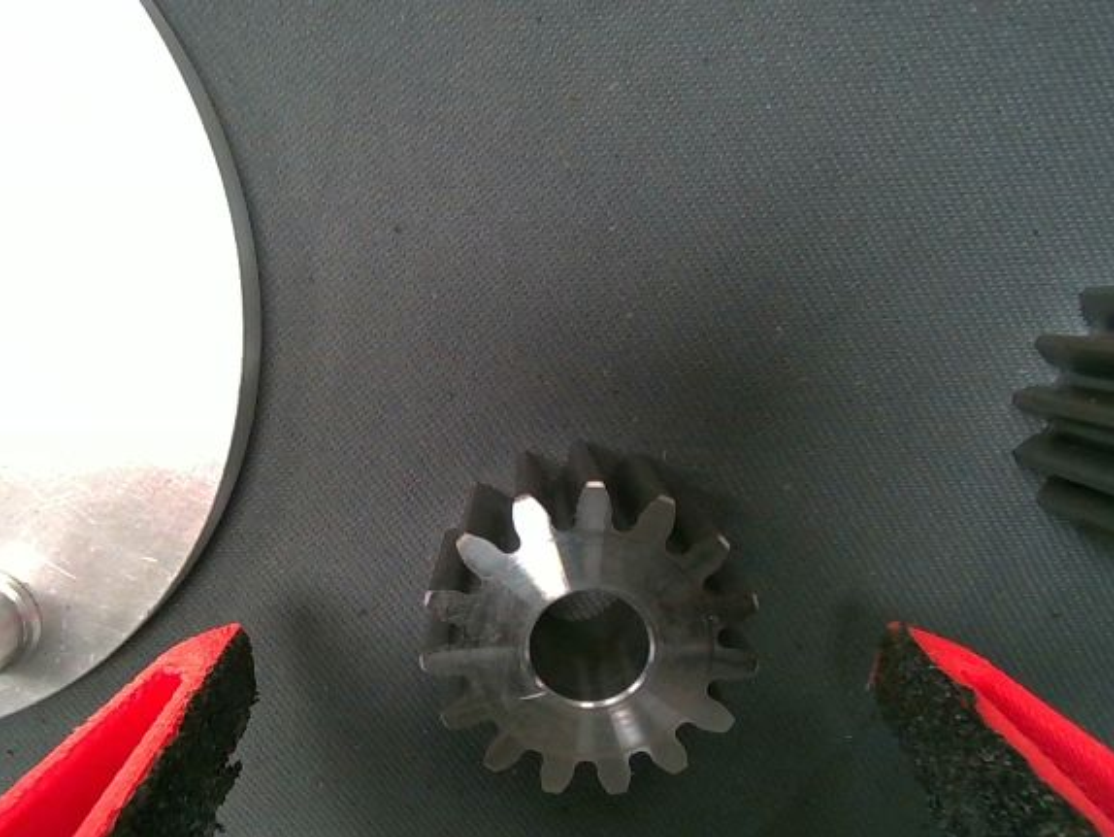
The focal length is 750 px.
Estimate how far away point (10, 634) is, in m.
0.107
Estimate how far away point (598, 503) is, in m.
0.087
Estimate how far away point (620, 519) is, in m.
0.091
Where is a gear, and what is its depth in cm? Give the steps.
Location: (583, 616)
Edges: (470, 511), (678, 727)
Apparent size = √((678 - 470)² + (727 - 511)²) = 300 px
Physical size ≈ 3.7 cm
Distance = focal length × physical size / apparent size = 750 × 3.7 / 300 = 9.2 cm
